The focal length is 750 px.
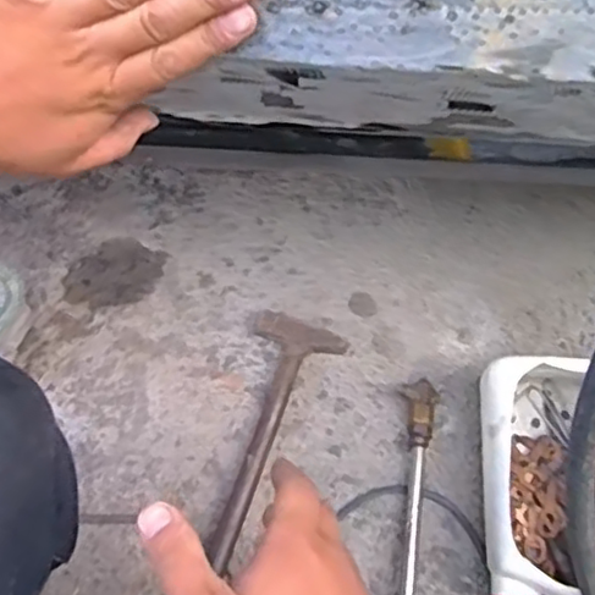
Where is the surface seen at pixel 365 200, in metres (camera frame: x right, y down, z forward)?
(0.079, -0.111, 0.855)

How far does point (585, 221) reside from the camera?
0.810 metres

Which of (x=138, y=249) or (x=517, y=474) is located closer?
(x=517, y=474)

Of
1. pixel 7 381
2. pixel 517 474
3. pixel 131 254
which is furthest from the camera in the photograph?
pixel 131 254

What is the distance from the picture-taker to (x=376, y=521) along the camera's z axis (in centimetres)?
71.6

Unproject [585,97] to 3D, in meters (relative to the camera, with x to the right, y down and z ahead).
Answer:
(0.158, -0.110, 0.393)

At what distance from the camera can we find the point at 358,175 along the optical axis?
0.863 m

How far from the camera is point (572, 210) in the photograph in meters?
0.818

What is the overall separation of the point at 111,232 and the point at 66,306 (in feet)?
0.318

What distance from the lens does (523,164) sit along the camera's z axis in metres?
0.514

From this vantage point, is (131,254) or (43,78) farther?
(131,254)

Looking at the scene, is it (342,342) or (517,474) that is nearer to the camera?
(517,474)

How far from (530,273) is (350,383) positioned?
0.773 feet

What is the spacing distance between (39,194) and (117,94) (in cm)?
55.9

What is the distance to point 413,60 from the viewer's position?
38.6cm

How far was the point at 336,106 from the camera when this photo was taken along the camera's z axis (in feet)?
1.439

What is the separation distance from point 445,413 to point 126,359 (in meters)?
0.338

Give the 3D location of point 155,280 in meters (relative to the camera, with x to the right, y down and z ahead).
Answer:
(-0.153, -0.019, 0.848)

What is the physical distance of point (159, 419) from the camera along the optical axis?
2.574ft

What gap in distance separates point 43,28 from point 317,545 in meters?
0.279

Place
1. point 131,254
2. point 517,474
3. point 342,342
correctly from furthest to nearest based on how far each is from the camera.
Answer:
point 131,254
point 342,342
point 517,474

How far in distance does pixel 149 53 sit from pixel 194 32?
0.99 inches

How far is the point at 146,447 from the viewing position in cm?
77.4
